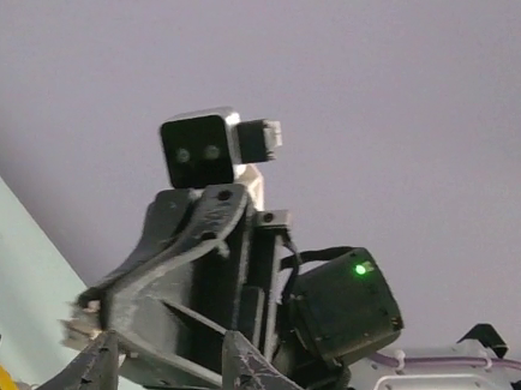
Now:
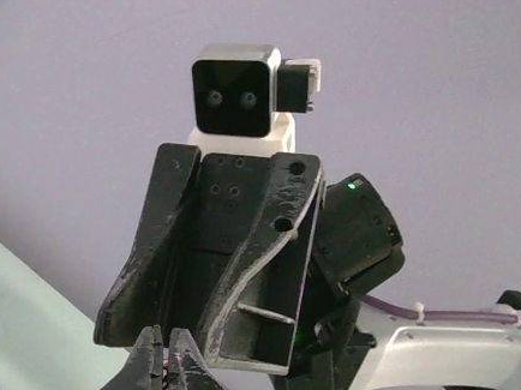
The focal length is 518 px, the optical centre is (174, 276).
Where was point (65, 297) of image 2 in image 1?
[53, 245]
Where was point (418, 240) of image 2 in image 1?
[401, 269]
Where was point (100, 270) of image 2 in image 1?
[94, 226]
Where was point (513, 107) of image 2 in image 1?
[517, 173]
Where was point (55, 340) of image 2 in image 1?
[46, 291]
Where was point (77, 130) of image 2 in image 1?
[106, 79]
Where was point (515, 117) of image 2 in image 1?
[516, 182]
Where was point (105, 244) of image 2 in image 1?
[105, 202]
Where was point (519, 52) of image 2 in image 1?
out of view
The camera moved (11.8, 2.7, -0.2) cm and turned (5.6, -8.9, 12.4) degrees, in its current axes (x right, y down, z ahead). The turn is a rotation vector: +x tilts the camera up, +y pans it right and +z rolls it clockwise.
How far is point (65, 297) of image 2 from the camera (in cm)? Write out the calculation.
Match in image 1: (53, 245)
Lens distortion: small
With the camera's turn undone = (53, 245) rotated by (-5.6, 8.9, -12.4) degrees = (137, 313)
Shift in x = 137 - 65 = 72 px
Pixels from centre = 137 - 174 = -37 px
Depth = (focal length * move right - pixels from centre * move ahead) / shift = (518 * 11.8 - (-37) * (-0.2)) / 72 = (6112.4 - 7.4) / 72 = 6105 / 72 = 84.8 cm
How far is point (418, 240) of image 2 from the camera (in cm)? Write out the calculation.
Match in image 1: (401, 269)
Lens distortion: small
With the camera's turn undone = (401, 269) rotated by (-5.6, 8.9, -12.4) degrees = (502, 259)
Shift in x = 502 - 418 = 84 px
Pixels from centre = 502 - 174 = 328 px
Depth = (focal length * move right - pixels from centre * move ahead) / shift = (518 * 11.8 - 328 * (-0.2)) / 84 = (6112.4 - (-65.6)) / 84 = 6178 / 84 = 73.5 cm
